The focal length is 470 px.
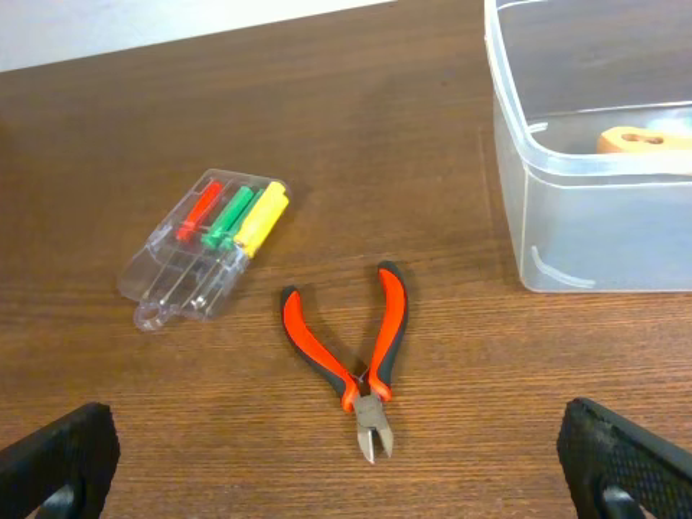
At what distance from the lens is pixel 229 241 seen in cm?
30.0

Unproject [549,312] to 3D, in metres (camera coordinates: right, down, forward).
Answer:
(0.105, 0.027, 0.242)

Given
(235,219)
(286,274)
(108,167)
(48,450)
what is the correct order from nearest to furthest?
1. (48,450)
2. (286,274)
3. (235,219)
4. (108,167)

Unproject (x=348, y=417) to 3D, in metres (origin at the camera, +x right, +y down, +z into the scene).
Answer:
(0.001, 0.076, 0.225)

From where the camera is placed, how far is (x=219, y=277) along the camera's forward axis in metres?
0.29

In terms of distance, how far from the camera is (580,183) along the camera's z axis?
0.571 ft

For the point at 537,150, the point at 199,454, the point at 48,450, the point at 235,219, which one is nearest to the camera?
the point at 48,450

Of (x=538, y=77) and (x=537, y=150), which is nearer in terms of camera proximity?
(x=537, y=150)

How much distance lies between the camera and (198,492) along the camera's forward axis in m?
0.21

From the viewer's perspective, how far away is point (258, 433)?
22.7 centimetres

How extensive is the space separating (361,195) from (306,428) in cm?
16.5

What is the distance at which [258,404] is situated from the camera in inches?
9.36

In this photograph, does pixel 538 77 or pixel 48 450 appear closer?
pixel 48 450

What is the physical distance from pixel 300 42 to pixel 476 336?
40.3 cm

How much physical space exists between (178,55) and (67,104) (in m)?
0.14

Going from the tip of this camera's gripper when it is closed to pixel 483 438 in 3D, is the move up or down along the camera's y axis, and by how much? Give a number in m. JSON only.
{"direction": "down", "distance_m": 0.046}

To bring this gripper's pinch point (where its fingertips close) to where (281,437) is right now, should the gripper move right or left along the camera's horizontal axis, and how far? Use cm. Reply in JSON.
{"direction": "left", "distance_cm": 2.9}

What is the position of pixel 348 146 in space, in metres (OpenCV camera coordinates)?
(0.001, -0.088, 0.367)

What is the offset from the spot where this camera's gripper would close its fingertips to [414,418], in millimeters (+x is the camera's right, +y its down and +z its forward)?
(34, 41, 124)

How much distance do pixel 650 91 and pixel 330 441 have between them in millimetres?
316

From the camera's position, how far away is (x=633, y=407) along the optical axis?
20.4 centimetres

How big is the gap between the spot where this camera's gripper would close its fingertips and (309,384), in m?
0.15

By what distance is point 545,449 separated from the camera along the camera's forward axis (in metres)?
0.20

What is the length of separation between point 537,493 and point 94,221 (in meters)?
0.35

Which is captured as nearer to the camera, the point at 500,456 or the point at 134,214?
the point at 500,456

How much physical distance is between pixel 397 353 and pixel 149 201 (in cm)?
24.1

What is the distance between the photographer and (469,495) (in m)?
0.19
